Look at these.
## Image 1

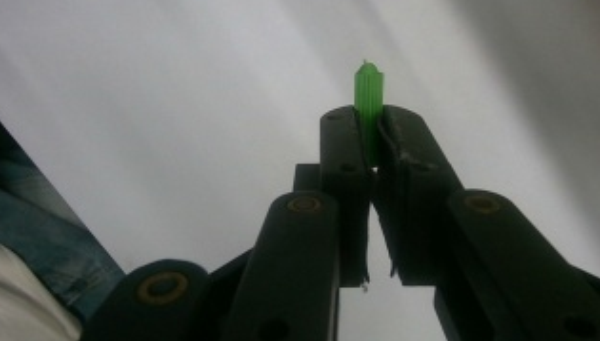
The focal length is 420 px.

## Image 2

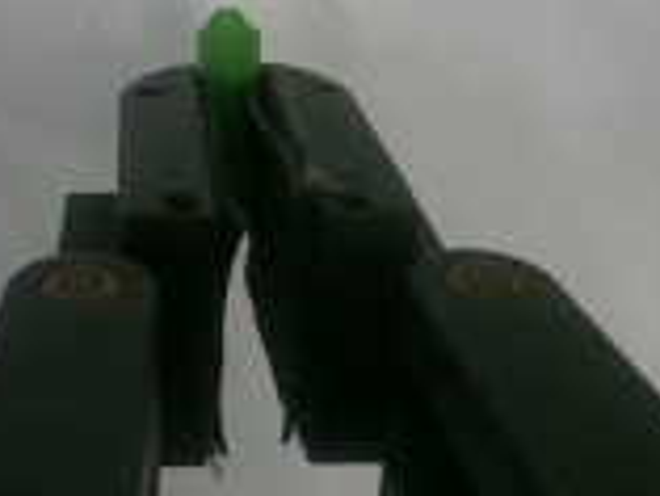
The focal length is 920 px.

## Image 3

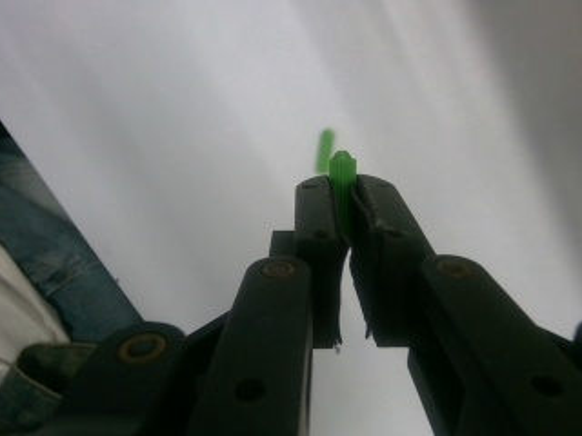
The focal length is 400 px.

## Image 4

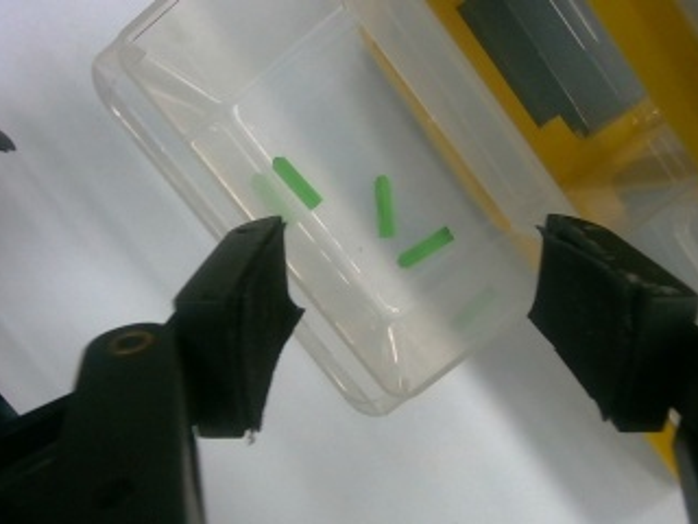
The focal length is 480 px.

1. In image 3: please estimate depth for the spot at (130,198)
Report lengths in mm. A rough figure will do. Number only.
250
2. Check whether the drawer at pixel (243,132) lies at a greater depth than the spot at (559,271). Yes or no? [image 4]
Yes
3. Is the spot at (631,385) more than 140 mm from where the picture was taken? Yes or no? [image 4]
No
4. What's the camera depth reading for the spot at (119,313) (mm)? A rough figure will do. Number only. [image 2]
69
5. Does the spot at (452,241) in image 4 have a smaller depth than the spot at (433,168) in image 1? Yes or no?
No
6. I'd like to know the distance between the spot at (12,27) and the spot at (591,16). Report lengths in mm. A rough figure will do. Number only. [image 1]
347
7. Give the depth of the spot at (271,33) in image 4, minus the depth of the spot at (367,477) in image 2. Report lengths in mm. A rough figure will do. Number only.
161
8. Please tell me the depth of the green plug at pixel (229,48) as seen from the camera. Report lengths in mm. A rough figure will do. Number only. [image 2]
95
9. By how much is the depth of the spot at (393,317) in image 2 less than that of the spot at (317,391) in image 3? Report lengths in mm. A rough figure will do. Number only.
196
